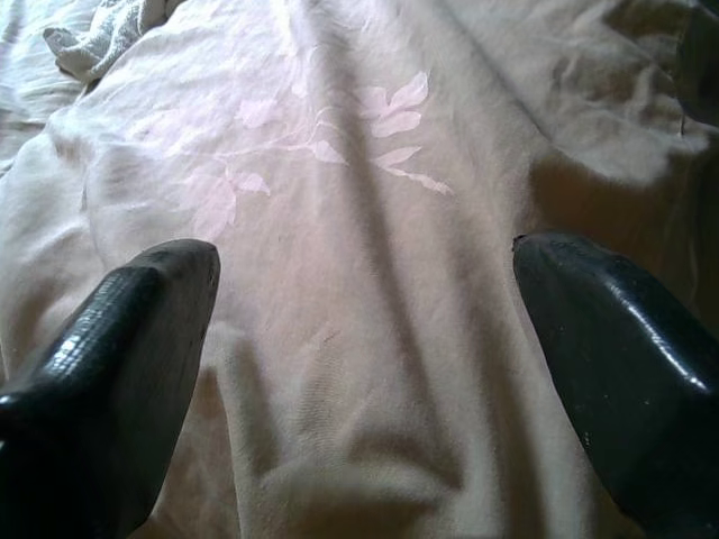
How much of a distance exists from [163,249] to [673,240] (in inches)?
5.40

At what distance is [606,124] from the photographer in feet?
0.48

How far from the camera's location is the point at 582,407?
77mm

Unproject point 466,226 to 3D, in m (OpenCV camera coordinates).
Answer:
(0.030, -0.011, 0.128)

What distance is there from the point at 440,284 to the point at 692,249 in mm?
83

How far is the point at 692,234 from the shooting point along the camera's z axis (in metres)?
0.14

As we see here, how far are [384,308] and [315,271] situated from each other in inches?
1.04

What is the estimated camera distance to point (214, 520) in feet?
0.36

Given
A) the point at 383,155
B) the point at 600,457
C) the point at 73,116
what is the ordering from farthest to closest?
the point at 73,116
the point at 383,155
the point at 600,457

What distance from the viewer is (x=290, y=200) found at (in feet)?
0.53

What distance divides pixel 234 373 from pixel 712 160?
0.565 ft

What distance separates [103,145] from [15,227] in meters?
0.05

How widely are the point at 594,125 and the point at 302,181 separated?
0.324 ft

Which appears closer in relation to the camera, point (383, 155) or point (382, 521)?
point (382, 521)

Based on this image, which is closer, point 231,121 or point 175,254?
point 175,254

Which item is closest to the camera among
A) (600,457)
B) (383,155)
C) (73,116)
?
(600,457)

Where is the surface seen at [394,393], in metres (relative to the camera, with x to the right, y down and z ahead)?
(0.009, 0.031, 0.109)

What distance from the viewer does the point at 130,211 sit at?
18.3 centimetres

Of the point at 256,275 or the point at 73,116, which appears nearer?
the point at 256,275

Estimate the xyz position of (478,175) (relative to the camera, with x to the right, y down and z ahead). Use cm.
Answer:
(3.6, -2.6, 13.6)

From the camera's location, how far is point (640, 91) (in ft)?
0.52

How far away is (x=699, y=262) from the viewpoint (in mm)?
141

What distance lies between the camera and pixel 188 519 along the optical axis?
0.11 metres
